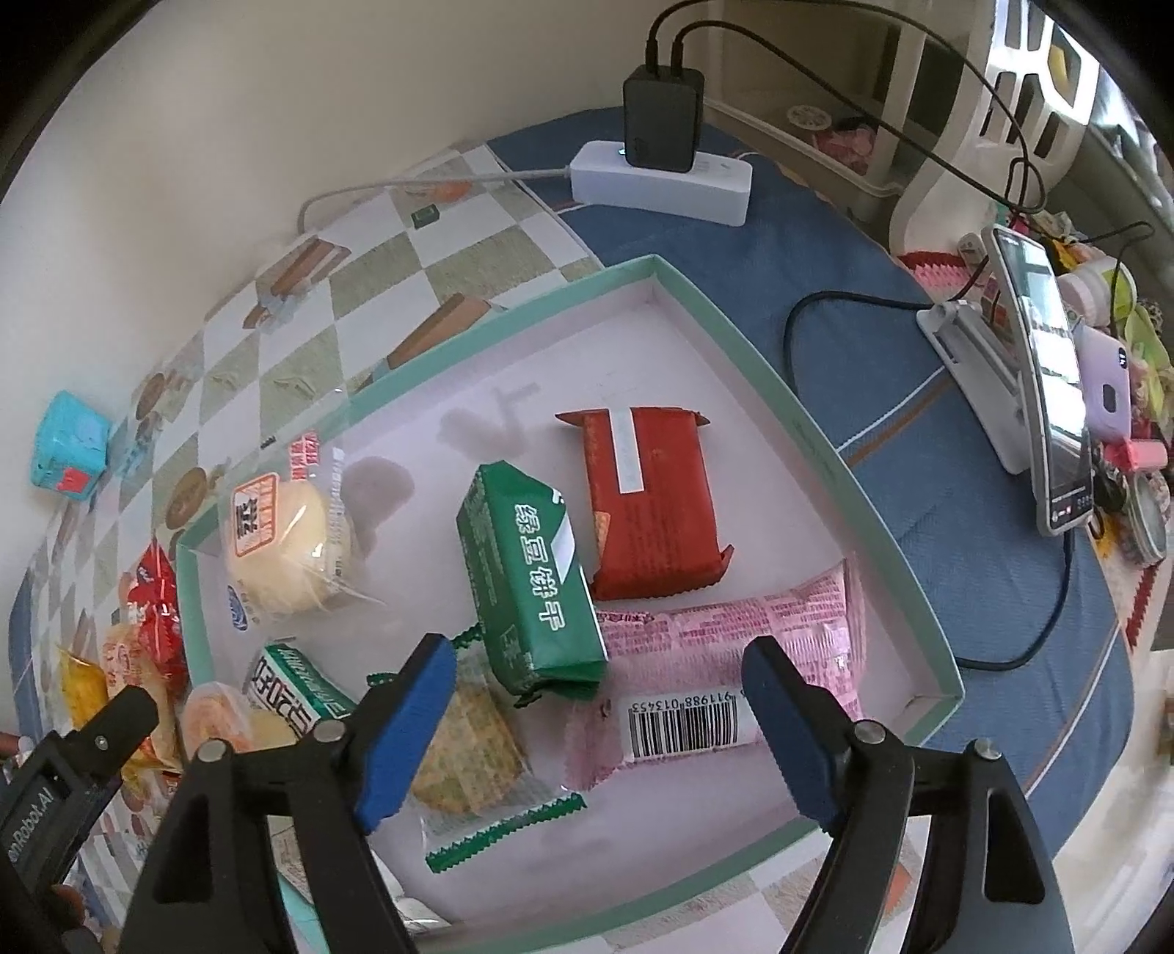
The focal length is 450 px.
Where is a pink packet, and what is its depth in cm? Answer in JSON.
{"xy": [670, 697], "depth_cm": 12.0}
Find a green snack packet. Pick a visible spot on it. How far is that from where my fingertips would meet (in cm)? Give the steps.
Where the fingertips would meet: at (598, 642), depth ≈ 12.9 cm
Green snack packet: at (536, 614), depth ≈ 12.2 cm
Ahead = object depth - fingertip depth = 12.2 - 12.9 = -0.7 cm
Right of the fingertips ≈ -1.7 cm
Down from the fingertips ≈ -1.0 cm
Distance = sqrt(ahead^2 + right^2 + down^2) = sqrt((-0.7)^2 + (-1.7)^2 + (-1.0)^2) = 2.1 cm
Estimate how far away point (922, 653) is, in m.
0.133
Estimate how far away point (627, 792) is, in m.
0.143
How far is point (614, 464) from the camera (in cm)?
15.4
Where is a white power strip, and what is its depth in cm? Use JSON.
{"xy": [715, 190], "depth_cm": 21.0}
